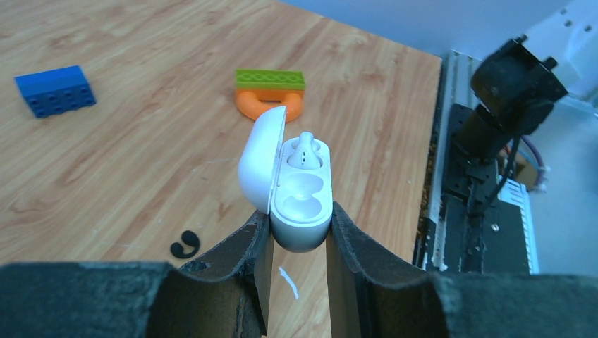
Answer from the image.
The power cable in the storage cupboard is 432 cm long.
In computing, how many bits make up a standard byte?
Eight bits

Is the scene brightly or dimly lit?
Brightly lit

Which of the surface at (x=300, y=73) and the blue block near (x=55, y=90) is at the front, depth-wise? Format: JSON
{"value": "blue block near (x=55, y=90)"}

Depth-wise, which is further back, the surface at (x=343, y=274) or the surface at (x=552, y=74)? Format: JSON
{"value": "surface at (x=552, y=74)"}

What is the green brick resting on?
The green brick is resting on a curved orange piece.

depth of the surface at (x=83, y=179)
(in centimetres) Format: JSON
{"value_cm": 31.2}

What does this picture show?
A black gripper holds an open white case above a wooden tabletop with a few colourful toy-like pieces and a small black object, with robotic equipment off to the right.

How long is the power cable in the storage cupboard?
The power cable is 432 cm long.

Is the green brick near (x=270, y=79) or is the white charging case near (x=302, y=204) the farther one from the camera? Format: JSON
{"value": "green brick"}

